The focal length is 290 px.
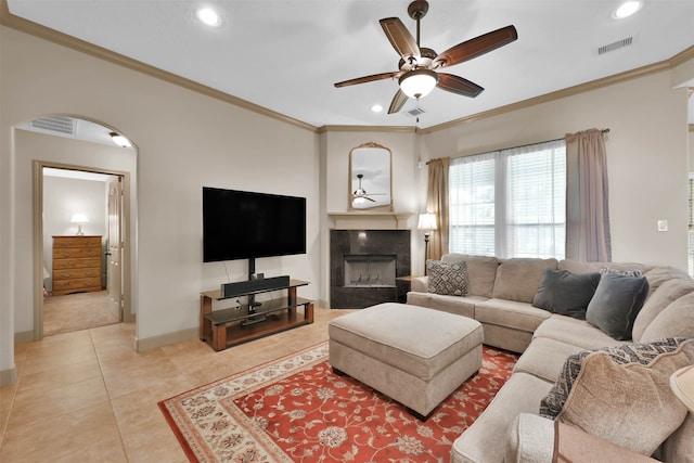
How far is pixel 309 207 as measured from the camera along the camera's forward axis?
15.0 ft

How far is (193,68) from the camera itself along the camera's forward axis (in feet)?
9.88

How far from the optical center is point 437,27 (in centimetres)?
236

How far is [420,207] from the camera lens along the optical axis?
4828 millimetres

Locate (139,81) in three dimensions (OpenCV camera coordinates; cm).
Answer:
(-212, -153, 295)

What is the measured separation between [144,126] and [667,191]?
17.7 ft

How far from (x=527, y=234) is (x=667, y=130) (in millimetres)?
1632

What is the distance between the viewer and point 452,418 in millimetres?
1916

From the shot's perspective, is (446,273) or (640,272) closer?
(640,272)

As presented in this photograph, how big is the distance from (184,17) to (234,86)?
109cm

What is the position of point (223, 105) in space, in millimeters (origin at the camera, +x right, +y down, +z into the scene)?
(-1532, -1565, 3590)

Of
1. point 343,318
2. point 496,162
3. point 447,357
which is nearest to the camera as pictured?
point 447,357

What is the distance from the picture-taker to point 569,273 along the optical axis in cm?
290

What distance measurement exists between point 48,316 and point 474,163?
6.63 m

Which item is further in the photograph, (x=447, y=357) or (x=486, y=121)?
(x=486, y=121)

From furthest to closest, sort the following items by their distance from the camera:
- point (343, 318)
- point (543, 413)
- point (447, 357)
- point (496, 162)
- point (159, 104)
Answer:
point (496, 162)
point (159, 104)
point (343, 318)
point (447, 357)
point (543, 413)

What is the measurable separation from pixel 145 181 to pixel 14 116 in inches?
38.5

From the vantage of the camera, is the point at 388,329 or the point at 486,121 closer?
the point at 388,329

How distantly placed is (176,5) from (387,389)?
10.6ft

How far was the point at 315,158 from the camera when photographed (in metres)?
4.71

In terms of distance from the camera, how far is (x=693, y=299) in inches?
58.3

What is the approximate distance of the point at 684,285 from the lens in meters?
1.76

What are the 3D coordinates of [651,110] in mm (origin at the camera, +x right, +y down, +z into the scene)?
(3161, -1262, 2998)
